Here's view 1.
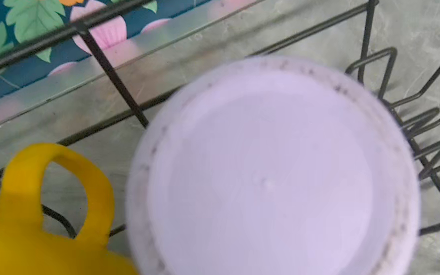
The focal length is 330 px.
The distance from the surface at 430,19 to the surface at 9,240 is 30.1 cm.
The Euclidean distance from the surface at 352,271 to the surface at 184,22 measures 28.2 cm.
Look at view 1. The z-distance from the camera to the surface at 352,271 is 5.6 cm.
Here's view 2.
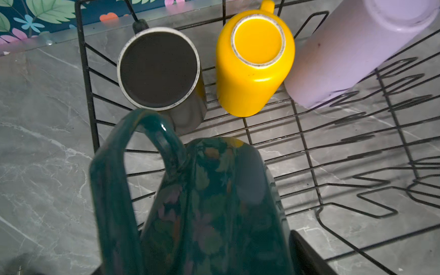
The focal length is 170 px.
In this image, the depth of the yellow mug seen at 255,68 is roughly 15.9 cm.
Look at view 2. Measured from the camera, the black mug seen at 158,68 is 16.1 cm away.
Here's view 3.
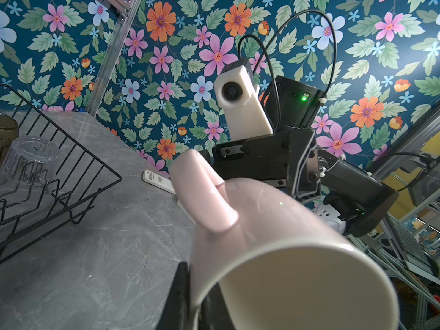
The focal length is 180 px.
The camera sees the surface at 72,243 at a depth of 31.8 cm.
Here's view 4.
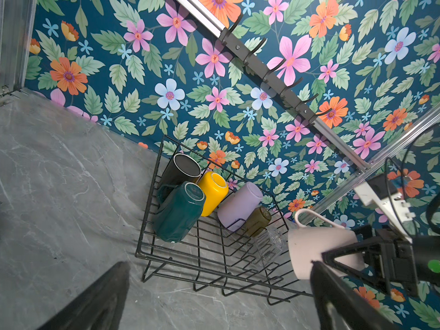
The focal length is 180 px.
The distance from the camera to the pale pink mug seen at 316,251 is 30.3 cm.
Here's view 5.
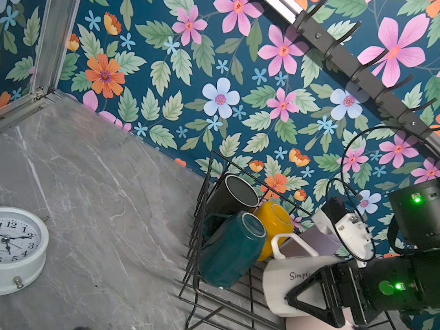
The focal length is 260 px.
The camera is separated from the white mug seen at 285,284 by 37.0 cm.
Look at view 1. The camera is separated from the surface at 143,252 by 6.5 cm.
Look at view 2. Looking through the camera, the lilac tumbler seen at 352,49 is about 15.9 cm away.
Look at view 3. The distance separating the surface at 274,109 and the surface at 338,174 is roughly 17.1 cm.
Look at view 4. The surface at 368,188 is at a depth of 27.8 cm.
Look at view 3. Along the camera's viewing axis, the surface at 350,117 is 66.9 cm out.
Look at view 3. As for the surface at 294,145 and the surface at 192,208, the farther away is the surface at 294,145.
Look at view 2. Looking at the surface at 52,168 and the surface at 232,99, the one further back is the surface at 52,168.
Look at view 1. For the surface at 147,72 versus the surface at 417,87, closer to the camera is the surface at 417,87.
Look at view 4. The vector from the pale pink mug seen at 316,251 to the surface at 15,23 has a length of 77.3 cm.
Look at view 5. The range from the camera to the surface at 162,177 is 60.2 cm.
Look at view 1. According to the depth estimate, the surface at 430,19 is 26.4 cm from the camera.
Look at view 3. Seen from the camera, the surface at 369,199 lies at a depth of 41.9 cm.
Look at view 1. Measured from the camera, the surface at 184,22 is 31.0 cm away.
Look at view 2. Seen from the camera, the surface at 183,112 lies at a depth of 17.7 cm.
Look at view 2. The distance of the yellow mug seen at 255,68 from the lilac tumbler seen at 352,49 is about 8.9 cm.
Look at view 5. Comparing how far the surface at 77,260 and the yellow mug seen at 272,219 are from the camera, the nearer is the surface at 77,260.
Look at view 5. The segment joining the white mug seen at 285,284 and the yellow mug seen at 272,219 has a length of 14.1 cm.
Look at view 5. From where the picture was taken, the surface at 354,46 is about 57.0 cm away.
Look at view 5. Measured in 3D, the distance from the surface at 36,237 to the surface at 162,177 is 31.2 cm.
